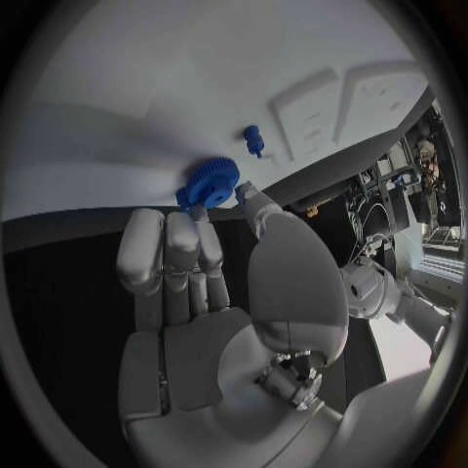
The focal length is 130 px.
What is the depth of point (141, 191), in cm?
11.8
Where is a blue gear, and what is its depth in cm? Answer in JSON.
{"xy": [208, 181], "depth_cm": 12.3}
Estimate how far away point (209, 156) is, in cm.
11.0
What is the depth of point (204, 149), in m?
0.100
